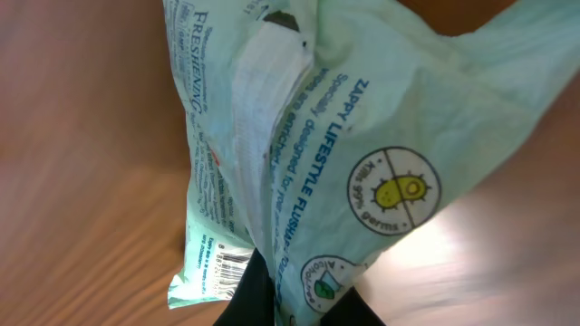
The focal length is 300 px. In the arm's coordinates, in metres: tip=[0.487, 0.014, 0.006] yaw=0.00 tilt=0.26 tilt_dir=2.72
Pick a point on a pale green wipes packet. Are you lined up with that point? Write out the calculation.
Pale green wipes packet: at (308, 154)
Going straight down, the gripper lands at: (297, 242)
Offset right in the picture ≈ 0.009 m
Offset up in the picture ≈ 0.045 m
Picture right, in the arm's axes = (cos(yaw), sin(yaw)) = (cos(0.00), sin(0.00)) = (1.000, 0.000)
Picture up, in the arm's axes = (-sin(yaw), cos(yaw)) = (0.000, 1.000)
Move = offset right × picture right + offset up × picture up = 0.009 × (1.000, 0.000) + 0.045 × (0.000, 1.000) = (0.009, 0.045) m
Goal = tip + move = (0.487, 0.014) + (0.009, 0.045) = (0.496, 0.059) m
Distance to move = √(0.009² + 0.045²) = 0.046 m
Lined up (within 0.02 m)? 0.046 ≥ 0.02, so no
